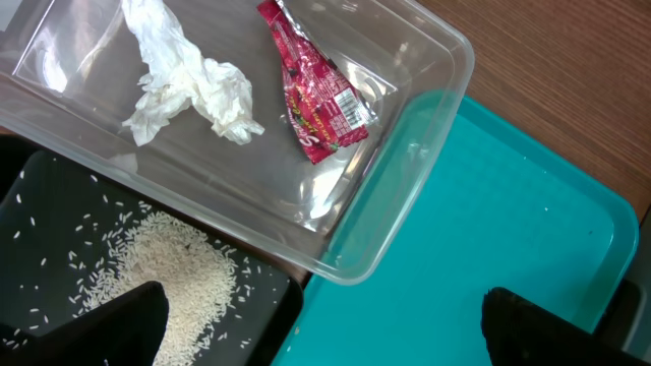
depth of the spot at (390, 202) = 23.7 cm.
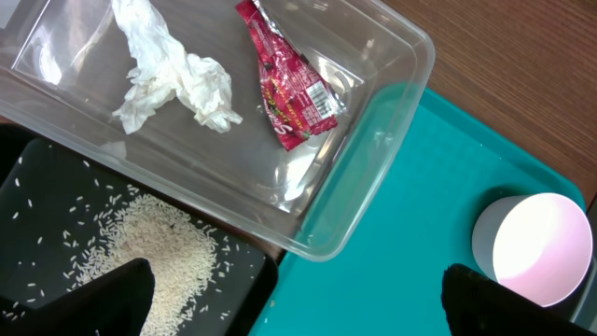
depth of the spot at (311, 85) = 28.3 cm.
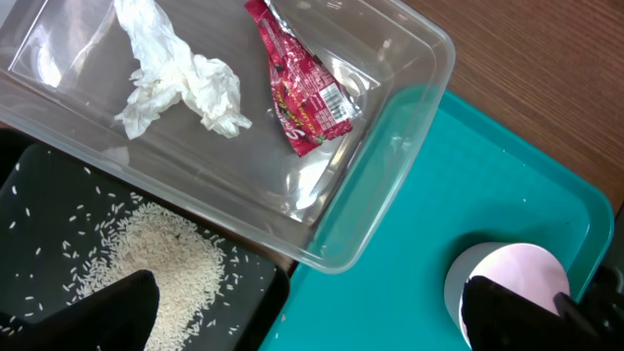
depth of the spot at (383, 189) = 22.4 cm.
